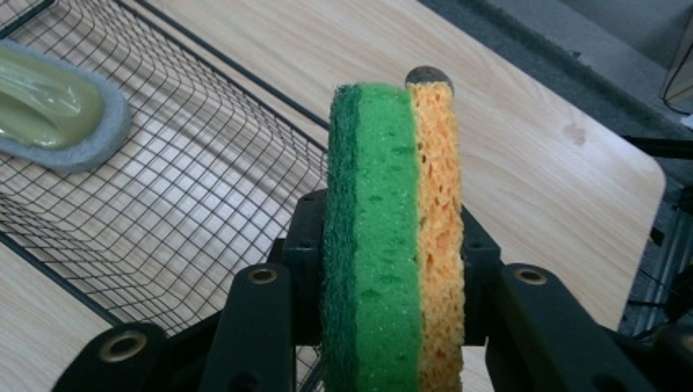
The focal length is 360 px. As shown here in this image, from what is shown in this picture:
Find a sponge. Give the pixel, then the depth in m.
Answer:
(396, 227), 0.068 m

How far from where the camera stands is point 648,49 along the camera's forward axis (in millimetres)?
1231

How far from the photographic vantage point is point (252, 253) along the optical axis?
27.0cm

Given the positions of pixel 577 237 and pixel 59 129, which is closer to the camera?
pixel 59 129

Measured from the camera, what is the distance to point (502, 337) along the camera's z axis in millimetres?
69

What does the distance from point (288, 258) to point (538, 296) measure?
0.050 m

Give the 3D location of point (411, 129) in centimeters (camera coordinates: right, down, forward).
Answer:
(1.4, -1.4, 7.4)

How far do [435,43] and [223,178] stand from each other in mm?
248

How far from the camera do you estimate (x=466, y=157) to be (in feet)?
1.061

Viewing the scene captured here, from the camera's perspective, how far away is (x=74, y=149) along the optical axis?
25.2 centimetres

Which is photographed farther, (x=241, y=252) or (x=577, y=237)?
(x=577, y=237)

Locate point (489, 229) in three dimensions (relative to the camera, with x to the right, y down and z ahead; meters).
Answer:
(0.124, 0.029, 0.305)

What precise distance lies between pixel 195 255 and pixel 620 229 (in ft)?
1.215

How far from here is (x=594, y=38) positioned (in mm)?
1210

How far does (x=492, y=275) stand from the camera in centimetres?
7.6

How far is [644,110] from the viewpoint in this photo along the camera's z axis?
114.4 cm

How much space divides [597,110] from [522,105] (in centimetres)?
100.0

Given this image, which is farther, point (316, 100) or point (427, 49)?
point (427, 49)
